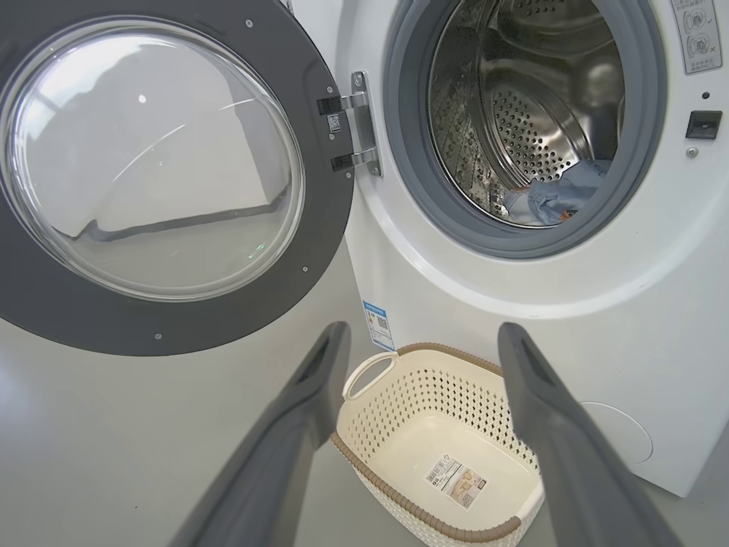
the surface at x=359, y=199 distance to camera: 57.8 centimetres
the surface at x=639, y=186 camera depth: 30.8 centimetres
estimated depth of the surface at x=389, y=178: 53.3 centimetres
camera-to-surface at x=3, y=34 distance: 31.8 centimetres
